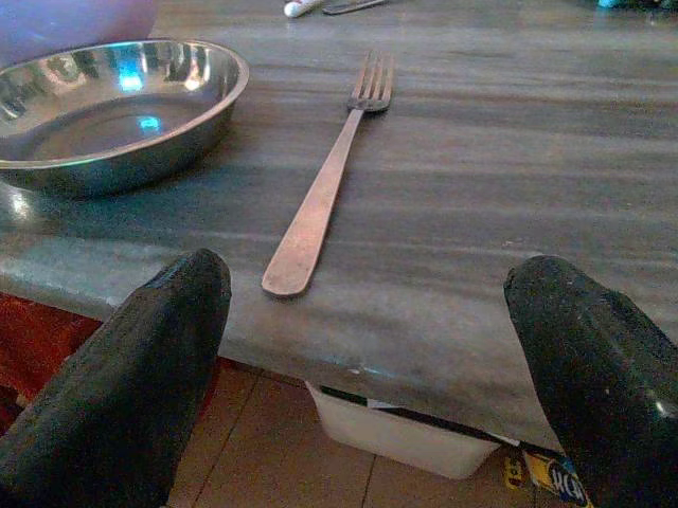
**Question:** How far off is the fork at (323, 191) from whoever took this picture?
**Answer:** Close to 17.3 cm.

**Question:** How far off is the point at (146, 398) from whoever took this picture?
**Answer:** Close to 6.3 cm.

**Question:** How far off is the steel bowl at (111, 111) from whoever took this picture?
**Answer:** Close to 24.0 cm.

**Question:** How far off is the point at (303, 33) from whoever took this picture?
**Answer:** Close to 34.8 cm.

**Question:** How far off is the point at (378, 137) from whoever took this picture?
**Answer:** Close to 21.0 cm.

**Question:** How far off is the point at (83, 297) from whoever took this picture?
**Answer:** Close to 14.8 cm.

